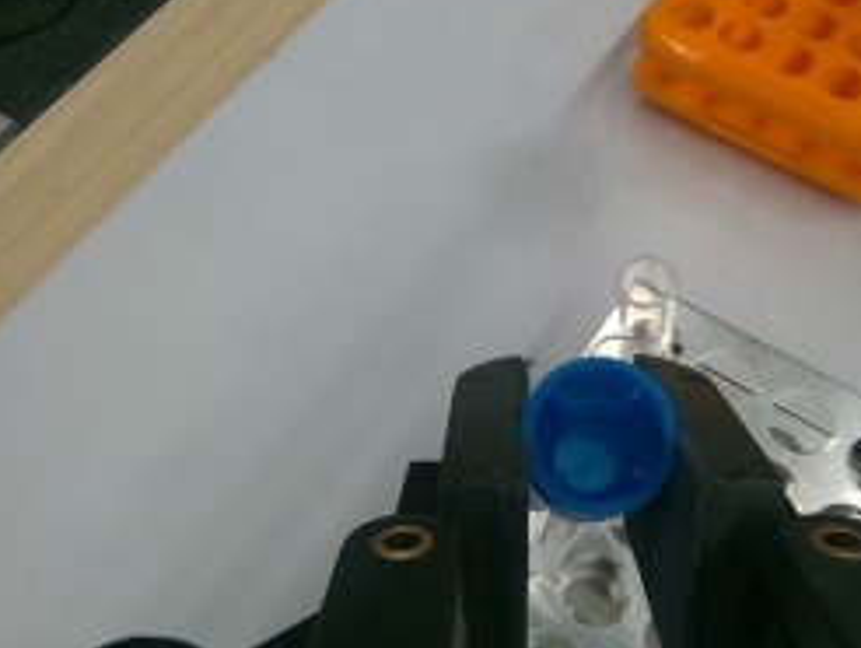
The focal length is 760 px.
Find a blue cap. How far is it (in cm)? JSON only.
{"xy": [596, 418], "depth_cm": 9.1}
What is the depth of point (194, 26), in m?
0.416
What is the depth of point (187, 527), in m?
0.282
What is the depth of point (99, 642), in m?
0.266
